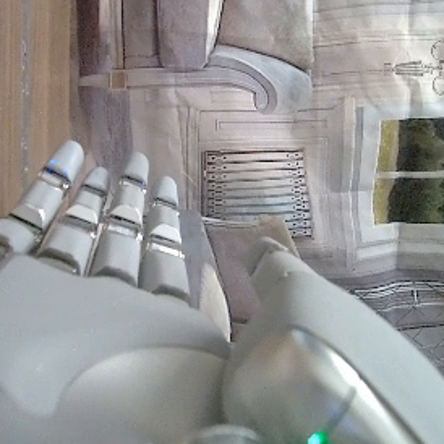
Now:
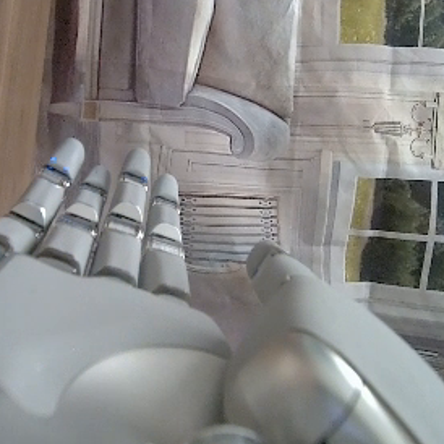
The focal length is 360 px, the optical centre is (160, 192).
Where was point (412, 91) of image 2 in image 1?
[431, 29]
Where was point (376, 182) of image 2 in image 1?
[400, 123]
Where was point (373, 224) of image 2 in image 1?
[399, 165]
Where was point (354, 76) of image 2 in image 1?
[372, 21]
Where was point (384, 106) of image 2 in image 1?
[404, 47]
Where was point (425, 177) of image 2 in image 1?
out of view
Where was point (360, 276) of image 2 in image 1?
[389, 217]
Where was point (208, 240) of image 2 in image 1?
[239, 195]
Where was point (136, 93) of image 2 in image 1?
[161, 58]
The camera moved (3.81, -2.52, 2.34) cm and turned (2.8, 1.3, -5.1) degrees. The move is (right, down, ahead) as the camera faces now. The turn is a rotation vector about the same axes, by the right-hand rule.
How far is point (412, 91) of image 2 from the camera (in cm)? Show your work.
In image 1: (431, 29)
Lens distortion: small, but non-square pixels can throw off triangulation
Estimated depth ≈ 56.9 cm
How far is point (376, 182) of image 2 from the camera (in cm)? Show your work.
In image 1: (400, 123)
Lens distortion: small, but non-square pixels can throw off triangulation
Estimated depth ≈ 57.6 cm
